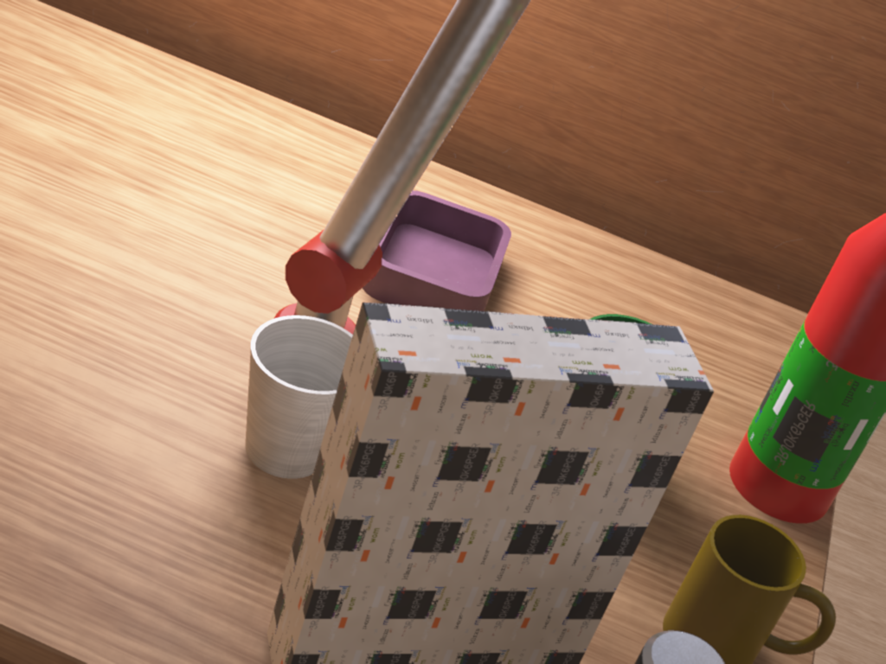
[request] What depth would a depth sensor at the camera report for the tray at [439, 256]?
[reply] 133.4 cm
[request] Estimate the camera's range to the mug at [741, 602].
[reply] 96.7 cm
[request] Report the depth value at the surface at [732, 201].
[reply] 145.6 cm
[request] Q: distance between the box at [482, 486] and the surface at [439, 33]?
[reply] 33.3 cm
[request] What's the distance to the cup at [284, 406] from the camera position?
[reply] 100.2 cm
